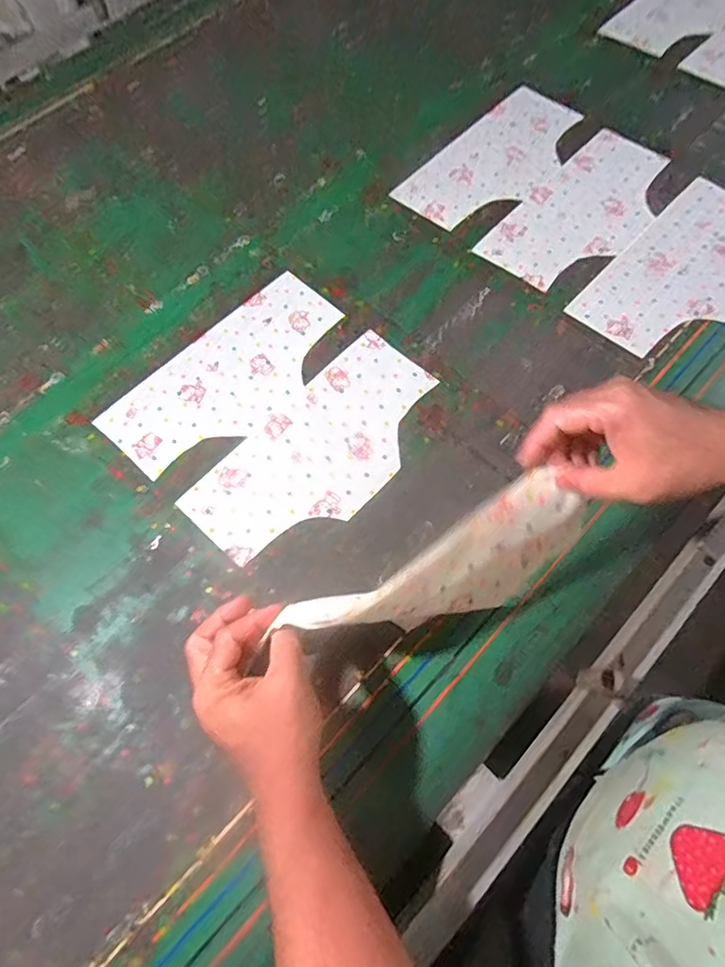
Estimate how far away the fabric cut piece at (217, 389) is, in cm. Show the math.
Opposite edges: (132, 462), (334, 306)
Physical size: about 30.7 cm
Size in the image = sqrt((334 - 132)^2 + (462 - 306)^2) = 255 px
Focal length: about 550 px
Depth = focal length * physical size / size in the image = 550 * 30.7 / 255 = 66.2 cm
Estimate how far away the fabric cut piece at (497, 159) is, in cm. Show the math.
Opposite edges: (426, 219), (565, 107)
Physical size: about 25.8 cm
Size in the image = sqrt((565 - 426)^2 + (219 - 107)^2) = 179 px
Depth = focal length * physical size / size in the image = 550 * 25.8 / 179 = 79.3 cm
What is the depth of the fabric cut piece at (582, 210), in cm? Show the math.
Opposite edges: (517, 277), (651, 150)
Physical size: about 24.8 cm
Size in the image = sqrt((651 - 517)^2 + (277 - 150)^2) = 185 px
Depth = focal length * physical size / size in the image = 550 * 24.8 / 185 = 73.7 cm
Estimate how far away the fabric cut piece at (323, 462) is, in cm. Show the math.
Opposite edges: (220, 550), (423, 369)
Physical size: about 30.3 cm
Size in the image = sqrt((423 - 220)^2 + (550 - 369)^2) = 272 px
Depth = focal length * physical size / size in the image = 550 * 30.3 / 272 = 61.3 cm
